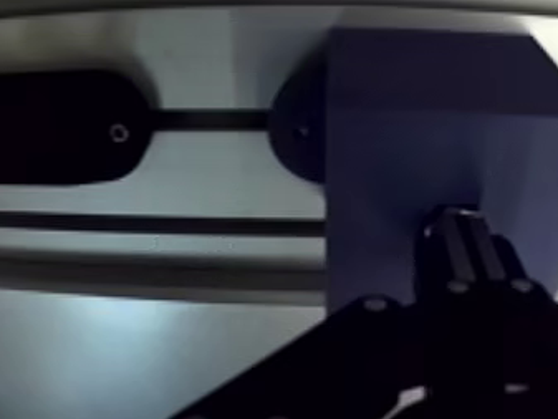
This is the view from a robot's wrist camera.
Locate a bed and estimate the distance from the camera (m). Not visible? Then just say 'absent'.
absent
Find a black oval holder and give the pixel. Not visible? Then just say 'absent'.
<30, 126>
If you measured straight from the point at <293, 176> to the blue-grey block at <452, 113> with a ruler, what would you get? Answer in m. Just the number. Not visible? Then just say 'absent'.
0.103
